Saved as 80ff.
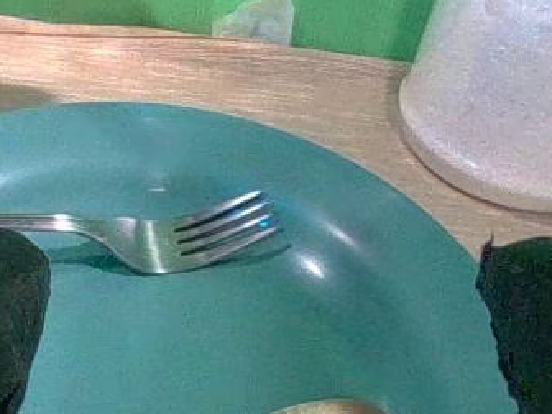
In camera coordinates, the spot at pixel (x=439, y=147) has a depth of 300 millimetres.
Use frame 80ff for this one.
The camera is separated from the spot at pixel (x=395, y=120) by 331 millimetres.
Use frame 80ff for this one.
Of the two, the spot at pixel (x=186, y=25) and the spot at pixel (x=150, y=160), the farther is the spot at pixel (x=186, y=25).
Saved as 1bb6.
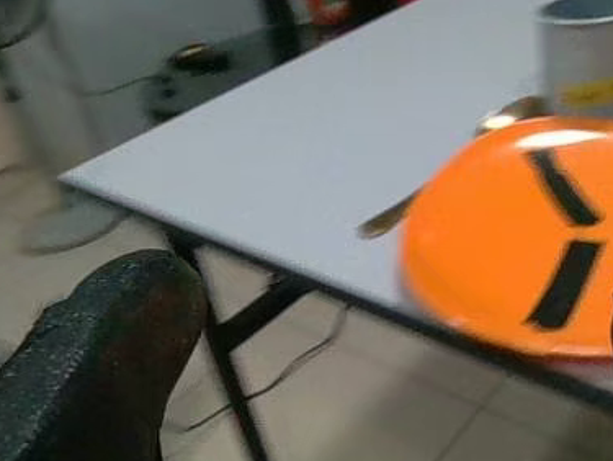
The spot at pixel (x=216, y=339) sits 724 millimetres from the camera.
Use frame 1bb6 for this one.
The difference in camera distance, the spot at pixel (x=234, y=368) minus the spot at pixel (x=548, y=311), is 431 millimetres.
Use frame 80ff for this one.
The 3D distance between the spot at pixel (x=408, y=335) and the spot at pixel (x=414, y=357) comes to 8 millimetres.
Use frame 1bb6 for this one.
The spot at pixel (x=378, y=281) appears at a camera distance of 378 millimetres.
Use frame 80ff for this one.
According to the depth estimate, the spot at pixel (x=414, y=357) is 199 millimetres from the camera.
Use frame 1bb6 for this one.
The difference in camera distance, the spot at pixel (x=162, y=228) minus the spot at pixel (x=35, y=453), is 472 millimetres.
